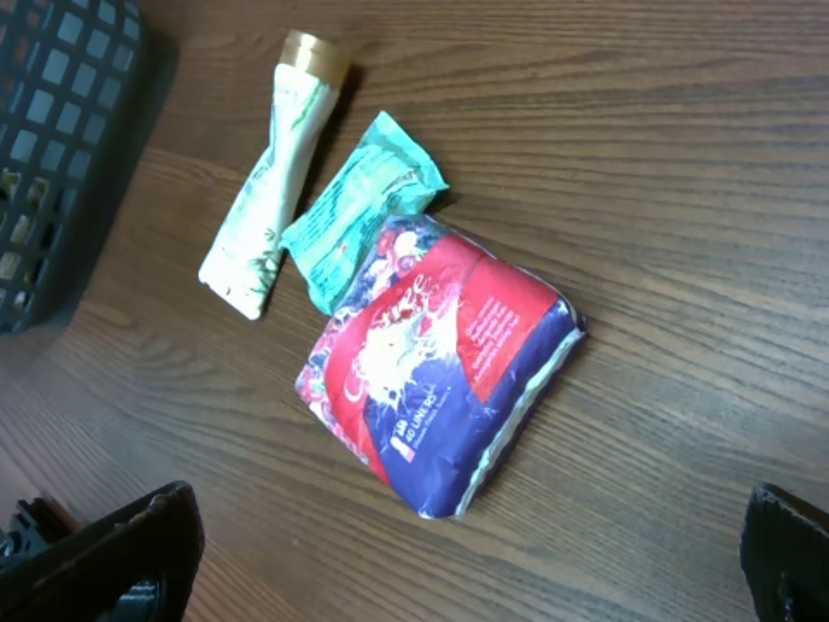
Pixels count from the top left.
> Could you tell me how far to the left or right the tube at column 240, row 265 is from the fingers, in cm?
I'd say 17.6cm left.
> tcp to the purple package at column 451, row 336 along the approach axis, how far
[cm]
18.1cm more.
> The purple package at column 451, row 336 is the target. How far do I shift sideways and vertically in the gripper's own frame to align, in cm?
Move the gripper 1.0cm left and 6.0cm down.
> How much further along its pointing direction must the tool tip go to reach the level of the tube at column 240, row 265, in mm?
Close to 329mm.
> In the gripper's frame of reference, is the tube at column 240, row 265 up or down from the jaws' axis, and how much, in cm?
Go 7.6cm down.
